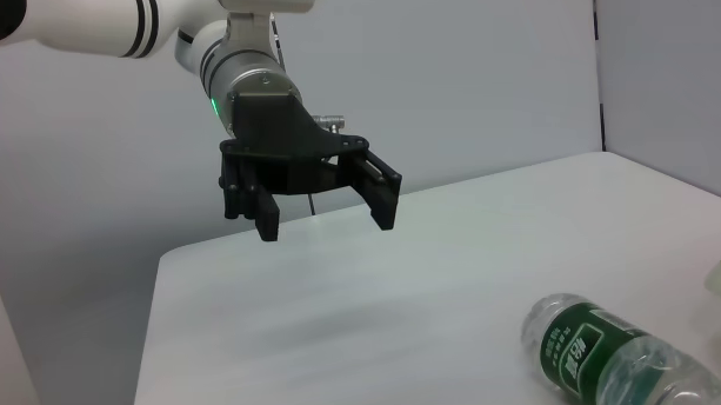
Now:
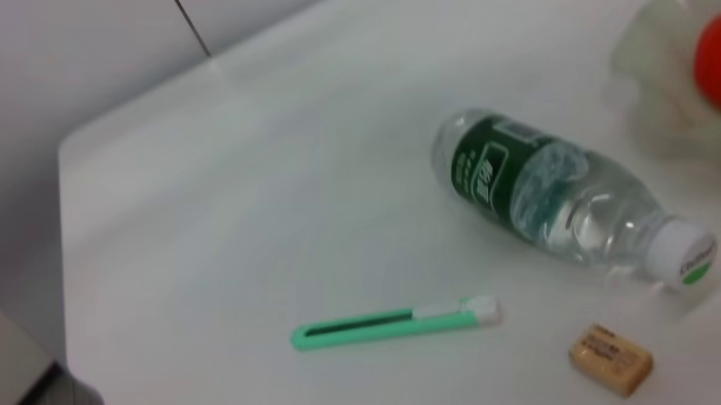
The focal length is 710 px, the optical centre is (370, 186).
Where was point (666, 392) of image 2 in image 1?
out of view
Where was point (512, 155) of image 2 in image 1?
[606, 338]
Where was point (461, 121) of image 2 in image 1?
[557, 302]
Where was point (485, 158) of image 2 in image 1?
[579, 336]
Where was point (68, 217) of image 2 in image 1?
[157, 317]
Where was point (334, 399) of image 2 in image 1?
out of view
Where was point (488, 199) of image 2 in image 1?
[576, 375]
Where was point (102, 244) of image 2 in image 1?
[185, 346]
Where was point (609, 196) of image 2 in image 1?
[697, 394]
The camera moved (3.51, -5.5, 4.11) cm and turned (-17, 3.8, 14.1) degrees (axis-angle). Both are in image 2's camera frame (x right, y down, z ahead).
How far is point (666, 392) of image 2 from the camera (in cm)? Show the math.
Same point in image 1: out of view, so can't triangulate
Depth: about 32.6 cm
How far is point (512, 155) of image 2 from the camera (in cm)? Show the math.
Same point in image 1: (606, 338)
Lens distortion: small
Corrected for the turn = (606, 338) rotated by (17, -3.8, -14.1) degrees = (557, 71)
Shift in y = 71 - 155 = -84 px
Pixels from centre = 71 - 186 = -115 px
Depth = (focal length * move down - pixels from centre * move ahead) / shift = (710 * (-5.5) - (-115) * 4.11) / (-84) = (-3905 - (-472.65)) / (-84) = -3432.35 / (-84) = 40.9 cm
